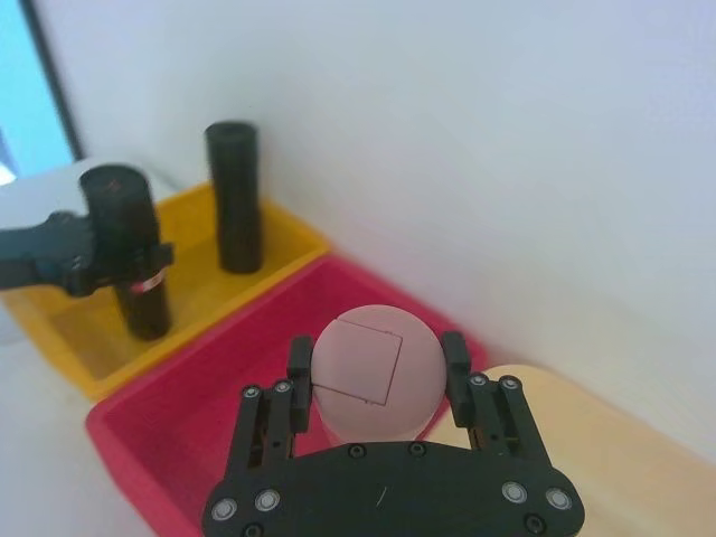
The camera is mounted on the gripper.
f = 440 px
Of the spot at (599, 235) and the spot at (348, 103), the camera is farther from the spot at (348, 103).
The distance between the camera and the small red label at (151, 285) comes out to 36.0 cm.
Of the spot at (218, 52) and the spot at (603, 284), the one farther from the camera is the spot at (218, 52).
In this image, the depth of the spot at (652, 421) is roughly 30.2 cm.
From where the picture was taken, the spot at (565, 197) is about 27.0 cm away.
The spot at (264, 95) lies at roughly 40.0 cm from the camera.
The vector from the spot at (348, 103) to the small red label at (151, 285) has a length of 21.8 cm.
